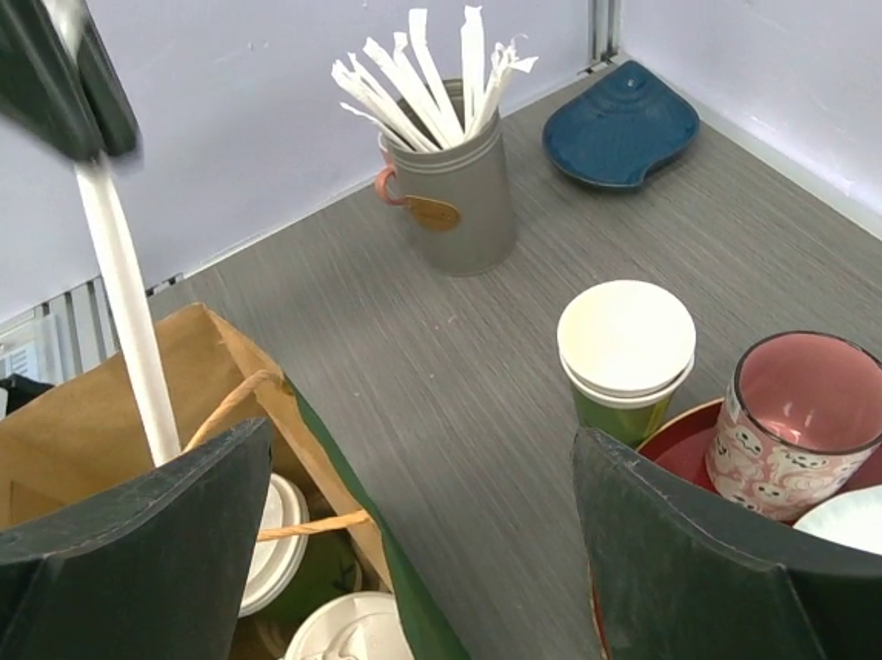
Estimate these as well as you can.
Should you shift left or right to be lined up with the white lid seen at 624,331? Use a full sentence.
Relative to the gripper, the white lid seen at 624,331 is on the right.
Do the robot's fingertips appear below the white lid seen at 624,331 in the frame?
Yes.
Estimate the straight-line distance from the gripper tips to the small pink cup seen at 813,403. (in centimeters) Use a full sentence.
The gap between the jaw tips and the small pink cup seen at 813,403 is about 32 cm.
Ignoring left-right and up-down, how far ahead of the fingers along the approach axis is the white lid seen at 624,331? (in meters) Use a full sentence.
The along-axis distance from the fingertips to the white lid seen at 624,331 works out to 0.19 m.
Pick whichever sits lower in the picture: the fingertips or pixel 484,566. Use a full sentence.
Pixel 484,566 is lower in the picture.
